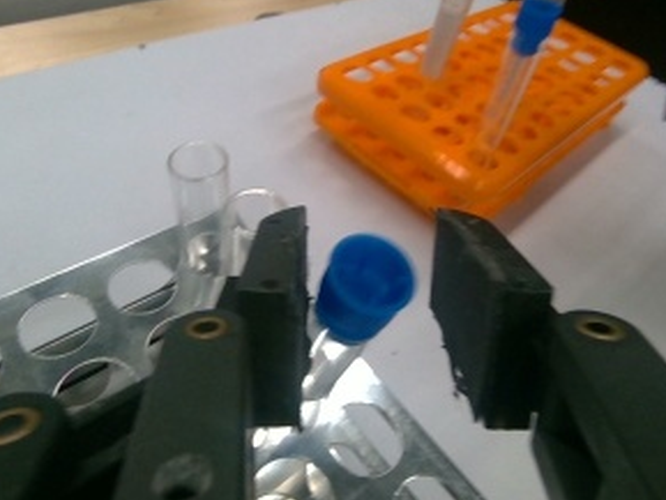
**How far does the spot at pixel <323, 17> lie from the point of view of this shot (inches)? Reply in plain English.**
Maybe 17.3in.

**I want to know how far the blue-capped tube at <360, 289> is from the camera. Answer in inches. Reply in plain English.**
That's 3.0in.

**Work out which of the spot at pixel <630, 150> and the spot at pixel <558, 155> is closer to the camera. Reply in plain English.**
the spot at pixel <558, 155>

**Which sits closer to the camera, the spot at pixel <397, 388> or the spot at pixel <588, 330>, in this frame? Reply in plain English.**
The spot at pixel <588, 330> is closer to the camera.

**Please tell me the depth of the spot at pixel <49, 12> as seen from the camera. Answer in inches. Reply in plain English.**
The camera is 62.8in from the spot at pixel <49, 12>.

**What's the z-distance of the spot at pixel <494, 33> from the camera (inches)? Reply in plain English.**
About 14.4in from the camera.

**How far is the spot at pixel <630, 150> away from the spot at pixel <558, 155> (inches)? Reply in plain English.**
Close to 3.9in.

